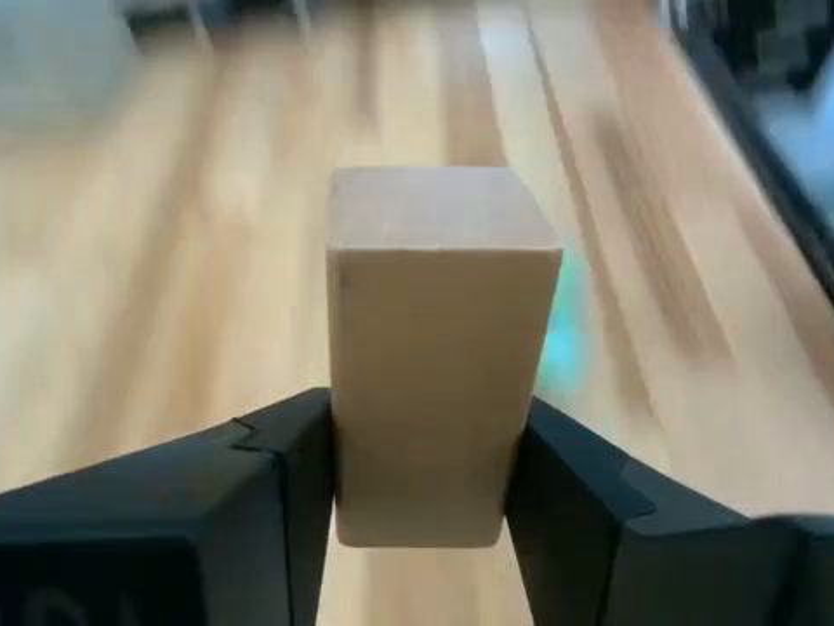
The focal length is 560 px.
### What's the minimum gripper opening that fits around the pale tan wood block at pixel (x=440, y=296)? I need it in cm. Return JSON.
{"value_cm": 3.0}

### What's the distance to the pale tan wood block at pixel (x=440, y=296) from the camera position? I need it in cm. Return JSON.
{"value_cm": 7.5}

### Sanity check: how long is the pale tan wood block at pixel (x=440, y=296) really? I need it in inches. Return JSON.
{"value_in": 2.6}

